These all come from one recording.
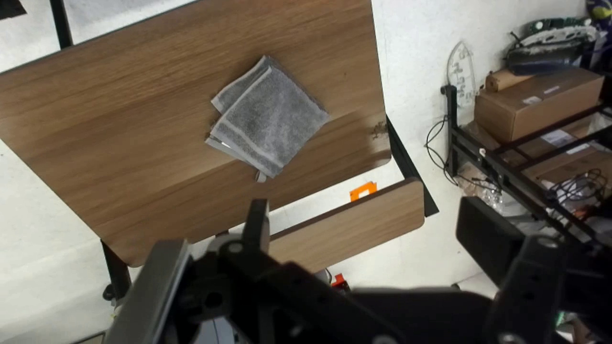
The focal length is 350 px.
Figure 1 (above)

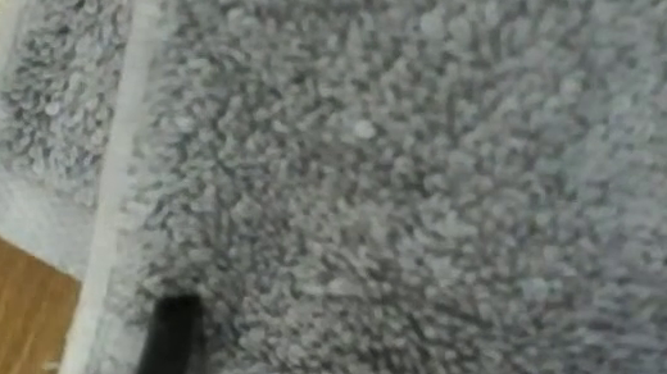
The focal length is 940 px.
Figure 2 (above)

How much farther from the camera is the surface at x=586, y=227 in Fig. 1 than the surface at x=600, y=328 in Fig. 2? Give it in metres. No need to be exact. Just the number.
1.00
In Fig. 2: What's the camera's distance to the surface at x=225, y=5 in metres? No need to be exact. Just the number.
0.14
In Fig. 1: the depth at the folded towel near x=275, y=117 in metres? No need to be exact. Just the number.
0.64
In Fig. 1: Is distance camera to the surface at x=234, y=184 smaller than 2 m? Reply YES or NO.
YES.
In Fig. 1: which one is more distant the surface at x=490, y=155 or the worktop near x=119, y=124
surface at x=490, y=155
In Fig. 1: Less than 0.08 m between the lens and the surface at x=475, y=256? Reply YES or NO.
NO.
